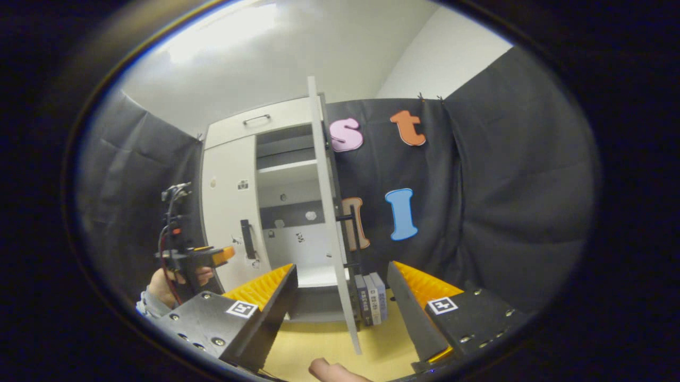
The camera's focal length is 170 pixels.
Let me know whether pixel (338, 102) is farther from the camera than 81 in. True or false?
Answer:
false
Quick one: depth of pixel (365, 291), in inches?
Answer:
20.7 in
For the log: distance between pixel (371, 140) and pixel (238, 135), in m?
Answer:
0.709 m
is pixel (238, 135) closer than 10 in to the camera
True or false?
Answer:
false
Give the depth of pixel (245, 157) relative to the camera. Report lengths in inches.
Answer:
19.3 in
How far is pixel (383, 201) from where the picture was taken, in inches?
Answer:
34.7 in
